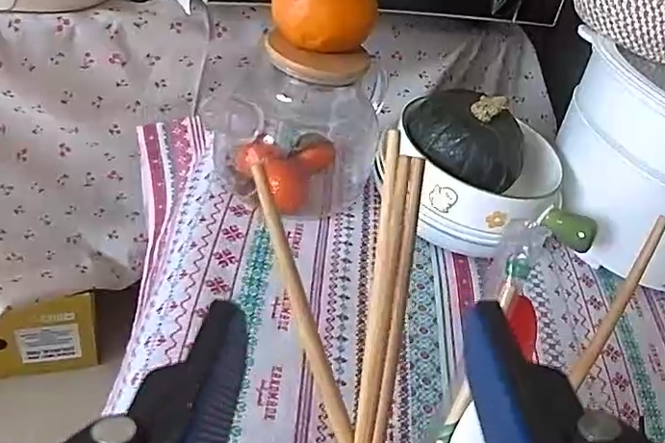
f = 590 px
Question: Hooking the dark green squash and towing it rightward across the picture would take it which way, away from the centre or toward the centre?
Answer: away from the centre

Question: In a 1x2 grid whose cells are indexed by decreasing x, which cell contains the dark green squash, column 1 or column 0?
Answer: column 0

